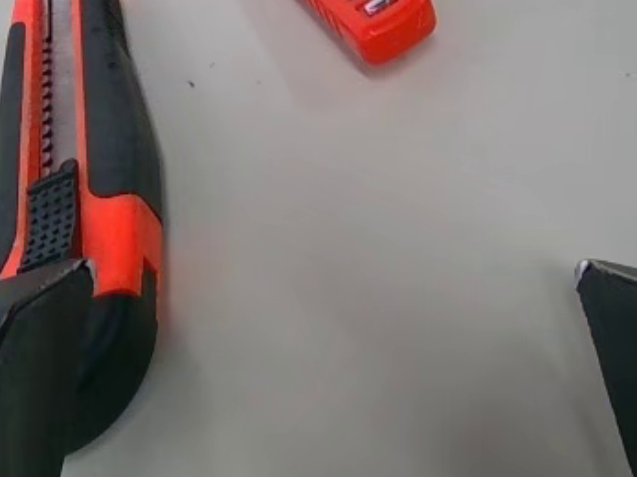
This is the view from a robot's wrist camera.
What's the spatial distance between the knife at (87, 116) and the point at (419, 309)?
7.9 cm
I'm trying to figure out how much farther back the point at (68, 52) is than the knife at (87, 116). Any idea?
2.6 cm
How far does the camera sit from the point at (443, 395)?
10.6 cm
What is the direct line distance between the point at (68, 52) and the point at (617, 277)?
13.6 cm
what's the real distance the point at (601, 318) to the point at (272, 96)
8.0 cm
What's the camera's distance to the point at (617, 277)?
9.0 cm
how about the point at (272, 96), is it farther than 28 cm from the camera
nope
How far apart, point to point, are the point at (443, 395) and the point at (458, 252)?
2.4 cm
